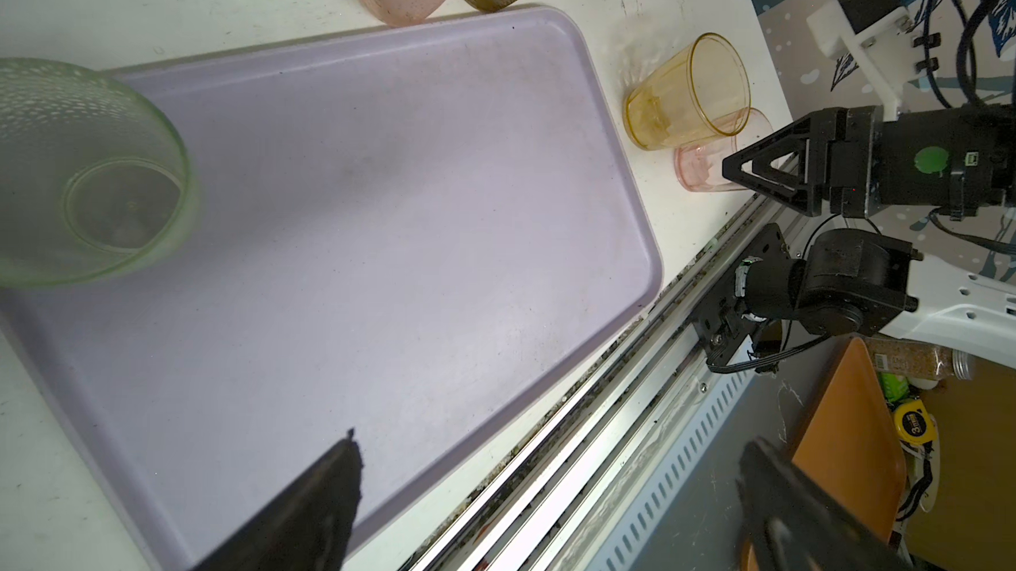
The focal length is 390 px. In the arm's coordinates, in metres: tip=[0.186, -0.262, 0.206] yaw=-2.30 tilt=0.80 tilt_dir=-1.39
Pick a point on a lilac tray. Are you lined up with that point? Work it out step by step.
Lilac tray: pixel (419, 254)
Going straight down, the gripper lands at: (389, 356)
Gap right in the image ≈ 0.016 m
Gap up in the image ≈ 0.064 m
Image right, in the arm's axes = (cos(yaw), sin(yaw)) = (cos(-2.30), sin(-2.30)) = (-0.666, -0.746)
Image up, in the arm's axes = (-sin(yaw), cos(yaw)) = (0.746, -0.666)
Move = gap right × image right + gap up × image up = 0.016 × (-0.666, -0.746) + 0.064 × (0.746, -0.666) = (0.037, -0.055) m
New position = tip + move = (0.186, -0.262) + (0.037, -0.055) = (0.223, -0.317) m
Distance to move = √(0.037² + (-0.055)²) = 0.066 m
Lined up (within 0.02 m)? 0.066 ≥ 0.02, so no
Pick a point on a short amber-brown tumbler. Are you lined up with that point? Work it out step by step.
Short amber-brown tumbler: pixel (691, 103)
Going straight down, the gripper lands at: (389, 356)
Gap right in the image ≈ 0.203 m
Gap up in the image ≈ 0.178 m
Image right, in the arm's axes = (cos(yaw), sin(yaw)) = (cos(-2.30), sin(-2.30)) = (-0.666, -0.746)
Image up, in the arm's axes = (-sin(yaw), cos(yaw)) = (0.746, -0.666)
Move = gap right × image right + gap up × image up = 0.203 × (-0.666, -0.746) + 0.178 × (0.746, -0.666) = (-0.002, -0.270) m
New position = tip + move = (0.186, -0.262) + (-0.002, -0.270) = (0.184, -0.532) m
Distance to move = √((-0.002)² + (-0.270)²) = 0.270 m
Lined up (within 0.02 m)? 0.270 ≥ 0.02, so no
